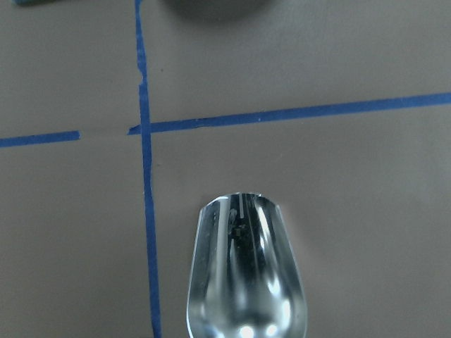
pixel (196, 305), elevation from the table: 0.027 m
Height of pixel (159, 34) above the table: 0.000 m
